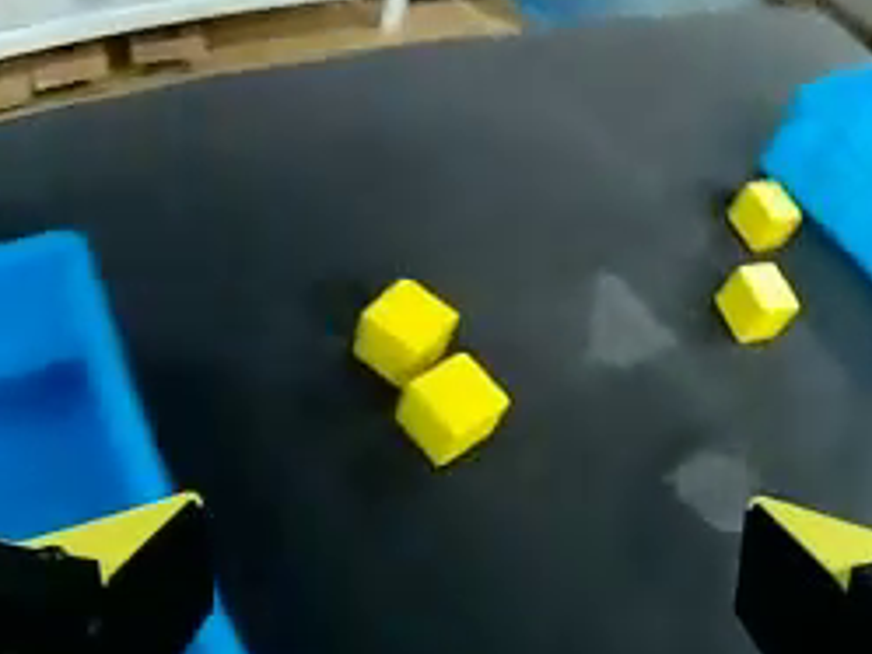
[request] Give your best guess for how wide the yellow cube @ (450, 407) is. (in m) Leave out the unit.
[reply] 0.039
